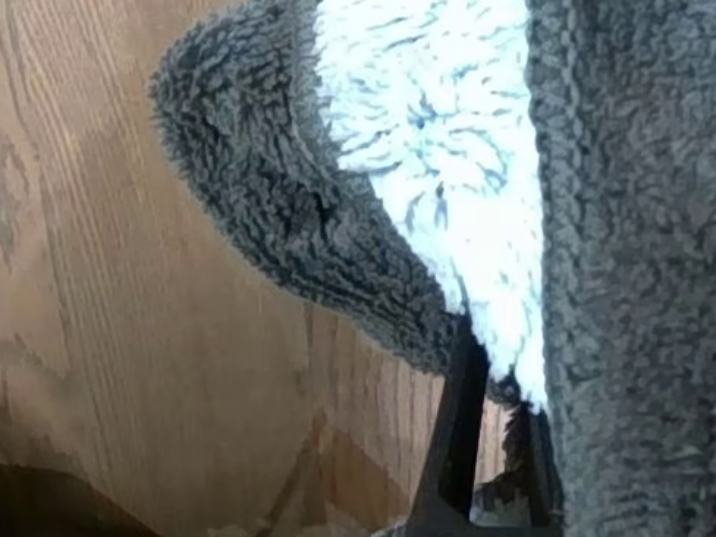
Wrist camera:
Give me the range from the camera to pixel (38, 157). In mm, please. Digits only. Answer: 490
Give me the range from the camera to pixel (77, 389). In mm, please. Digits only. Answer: 541
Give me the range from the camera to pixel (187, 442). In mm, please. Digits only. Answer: 544
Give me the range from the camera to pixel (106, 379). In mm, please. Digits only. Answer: 535
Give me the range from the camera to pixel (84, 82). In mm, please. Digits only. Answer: 471
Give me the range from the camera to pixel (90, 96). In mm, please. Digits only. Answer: 473
